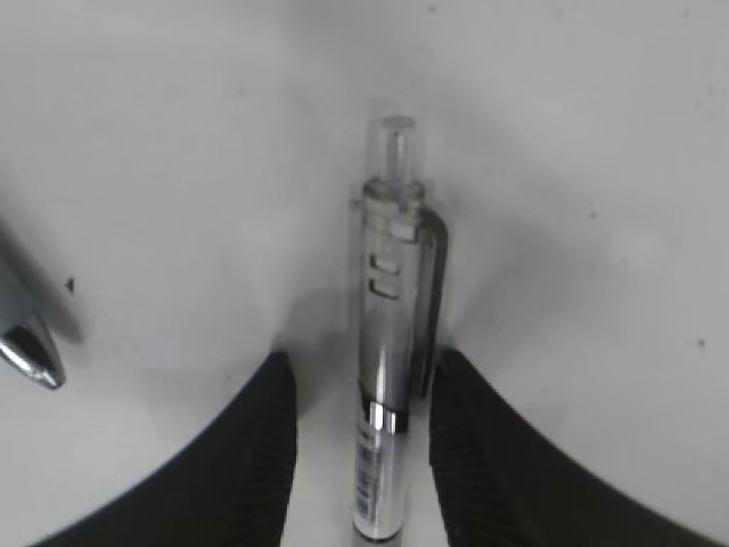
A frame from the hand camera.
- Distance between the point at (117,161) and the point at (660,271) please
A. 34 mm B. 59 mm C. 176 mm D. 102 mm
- D
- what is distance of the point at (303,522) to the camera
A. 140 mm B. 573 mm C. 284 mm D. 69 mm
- A
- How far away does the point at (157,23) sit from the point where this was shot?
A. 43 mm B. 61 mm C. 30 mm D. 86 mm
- D
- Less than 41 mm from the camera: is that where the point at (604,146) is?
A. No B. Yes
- A
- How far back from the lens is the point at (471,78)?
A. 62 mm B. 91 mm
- B
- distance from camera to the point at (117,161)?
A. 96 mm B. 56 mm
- A
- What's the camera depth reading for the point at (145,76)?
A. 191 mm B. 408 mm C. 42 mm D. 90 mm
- D
